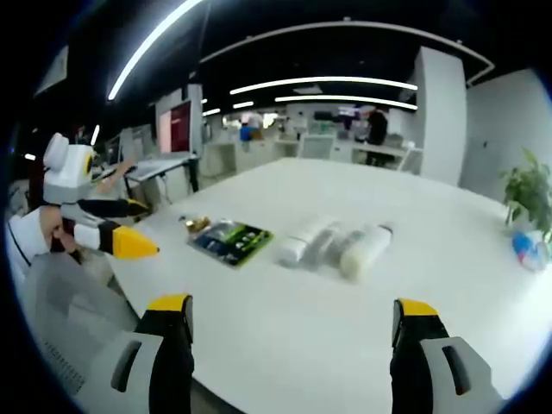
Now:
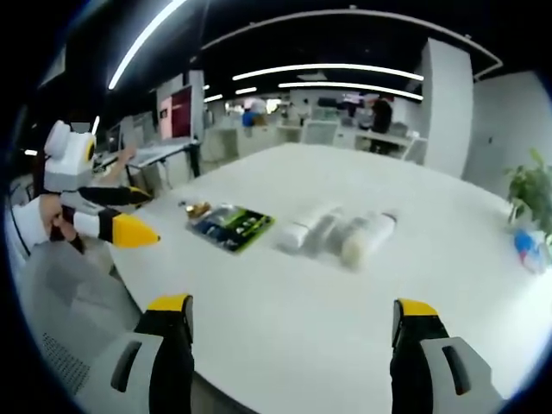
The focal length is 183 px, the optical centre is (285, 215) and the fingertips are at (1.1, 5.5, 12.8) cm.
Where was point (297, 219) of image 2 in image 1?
[295, 234]
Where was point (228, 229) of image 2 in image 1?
[228, 244]
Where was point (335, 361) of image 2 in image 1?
[334, 369]
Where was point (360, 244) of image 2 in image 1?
[357, 257]
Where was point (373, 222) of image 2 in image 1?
[369, 235]
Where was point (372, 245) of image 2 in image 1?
[369, 257]
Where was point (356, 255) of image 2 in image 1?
[354, 268]
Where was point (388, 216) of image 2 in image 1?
[385, 228]
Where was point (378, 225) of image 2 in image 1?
[375, 237]
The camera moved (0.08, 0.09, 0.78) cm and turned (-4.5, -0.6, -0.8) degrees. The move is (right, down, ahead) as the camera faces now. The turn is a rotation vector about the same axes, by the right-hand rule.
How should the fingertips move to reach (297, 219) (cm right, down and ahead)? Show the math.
Same point in image 1: (295, 234)
Lens distortion: small
Corrected for the turn = (295, 234) rotated by (4.5, 0.6, 0.8) degrees = (297, 220)
Disparity in y = 220 − 219 = 1 px, too small to triangulate
Estimated depth ≈ 32.7 cm
Right of the camera ≈ 2.0 cm
Down from the camera ≈ 0.8 cm
From the fingertips = (right, down, depth) − fingertips = (2.0, 0.8, 32.7) − (1.1, 5.5, 12.8) = (0.9, -4.7, 19.9) cm
Would closing now pinch that exact spot? no
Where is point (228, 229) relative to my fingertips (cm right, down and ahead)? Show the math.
Same point in image 1: (228, 244)
Lens distortion: small
Corrected for the turn = (228, 244) rotated by (4.5, 0.6, 0.8) degrees = (230, 229)
Disparity in x = 230 − 228 = 2 px, too small to triangulate
Estimated depth ≈ 34.1 cm
Right of the camera ≈ -11.0 cm
Down from the camera ≈ 2.8 cm
From the fingertips = (right, down, depth) − fingertips = (-11.0, 2.8, 34.1) − (1.1, 5.5, 12.8) = (-12.1, -2.7, 21.3) cm
Would closing now pinch that exact spot? no
